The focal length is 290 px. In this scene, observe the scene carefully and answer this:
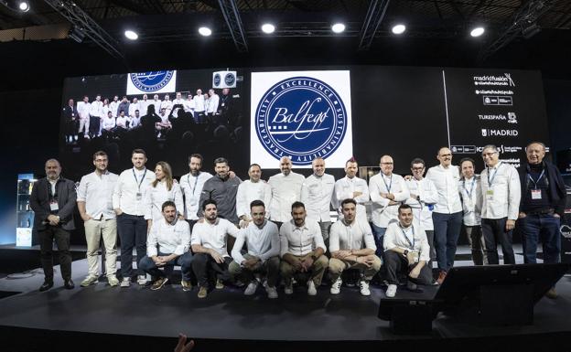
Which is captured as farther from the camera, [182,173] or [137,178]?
[182,173]

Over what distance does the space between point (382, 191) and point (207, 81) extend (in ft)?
14.2

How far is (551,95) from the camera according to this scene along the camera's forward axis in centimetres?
676

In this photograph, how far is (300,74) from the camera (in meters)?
5.97

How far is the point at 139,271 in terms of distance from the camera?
3.54 metres

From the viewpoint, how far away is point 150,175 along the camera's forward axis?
12.4 feet

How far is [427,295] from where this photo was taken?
9.91 feet

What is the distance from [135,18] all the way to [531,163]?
267 inches

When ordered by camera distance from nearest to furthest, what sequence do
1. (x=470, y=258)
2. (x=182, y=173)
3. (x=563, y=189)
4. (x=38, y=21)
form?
(x=563, y=189), (x=470, y=258), (x=182, y=173), (x=38, y=21)

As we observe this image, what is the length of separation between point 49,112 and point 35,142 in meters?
0.84

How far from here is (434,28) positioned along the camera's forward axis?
18.4 ft

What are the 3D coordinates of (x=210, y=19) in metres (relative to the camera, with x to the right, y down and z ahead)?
(-1.41, -2.96, 5.46)

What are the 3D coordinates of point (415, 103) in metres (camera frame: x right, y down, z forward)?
(2.69, -1.49, 5.96)

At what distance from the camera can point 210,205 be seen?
3379 mm

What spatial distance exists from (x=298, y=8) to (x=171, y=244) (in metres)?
6.98

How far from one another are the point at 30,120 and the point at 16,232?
9.30ft

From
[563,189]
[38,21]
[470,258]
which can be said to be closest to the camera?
[563,189]

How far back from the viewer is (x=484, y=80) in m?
6.07

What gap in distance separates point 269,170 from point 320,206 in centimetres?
225

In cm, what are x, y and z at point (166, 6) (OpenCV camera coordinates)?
(-318, -450, 767)

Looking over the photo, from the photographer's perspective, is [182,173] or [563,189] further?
[182,173]

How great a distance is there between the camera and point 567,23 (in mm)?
7820

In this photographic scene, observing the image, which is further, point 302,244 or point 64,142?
point 64,142
